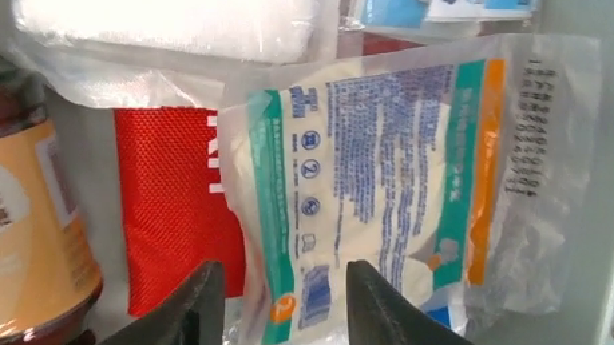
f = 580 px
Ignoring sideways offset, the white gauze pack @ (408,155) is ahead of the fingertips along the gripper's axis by 1.6 in.
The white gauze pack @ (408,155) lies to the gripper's right.
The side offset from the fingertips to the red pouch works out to 1.3 in left.
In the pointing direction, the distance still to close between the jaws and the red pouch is 1.0 in.
